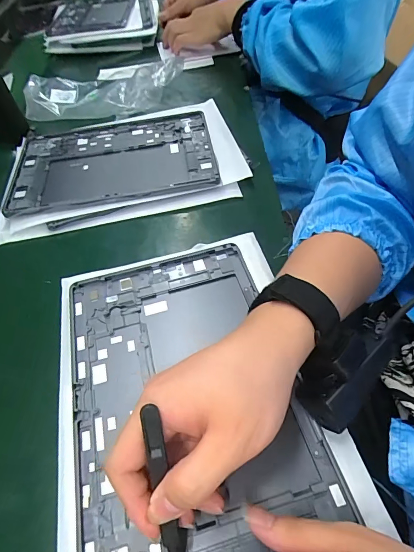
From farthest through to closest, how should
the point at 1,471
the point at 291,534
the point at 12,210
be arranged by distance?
the point at 12,210, the point at 1,471, the point at 291,534

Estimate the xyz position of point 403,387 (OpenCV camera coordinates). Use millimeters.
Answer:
(168, 96, 299)

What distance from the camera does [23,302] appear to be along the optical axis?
353 mm

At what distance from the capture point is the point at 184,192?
1.341 ft

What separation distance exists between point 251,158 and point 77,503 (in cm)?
38.7

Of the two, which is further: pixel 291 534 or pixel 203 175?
pixel 203 175

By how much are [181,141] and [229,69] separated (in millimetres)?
290

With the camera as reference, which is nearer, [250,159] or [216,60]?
[250,159]

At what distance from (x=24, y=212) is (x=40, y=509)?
0.305 metres

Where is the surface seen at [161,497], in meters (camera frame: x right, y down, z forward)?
(-0.023, 0.111, 0.175)

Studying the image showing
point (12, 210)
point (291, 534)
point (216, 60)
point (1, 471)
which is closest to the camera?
point (291, 534)

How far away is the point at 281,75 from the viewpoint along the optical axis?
520 mm

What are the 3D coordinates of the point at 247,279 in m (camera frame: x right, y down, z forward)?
(0.038, 0.003, 0.328)

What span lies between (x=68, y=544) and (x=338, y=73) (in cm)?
58.3

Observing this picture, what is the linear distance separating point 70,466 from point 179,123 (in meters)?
0.443

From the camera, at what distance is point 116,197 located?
1.344 ft

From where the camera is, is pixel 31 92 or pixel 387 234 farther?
pixel 31 92

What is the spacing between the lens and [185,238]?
14.90 inches

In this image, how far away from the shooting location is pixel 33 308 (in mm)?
345

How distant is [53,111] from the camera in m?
0.551

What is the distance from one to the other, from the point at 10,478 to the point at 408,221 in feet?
1.147

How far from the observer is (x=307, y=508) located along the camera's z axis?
215 millimetres

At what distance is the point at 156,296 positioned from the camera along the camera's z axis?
32.6cm
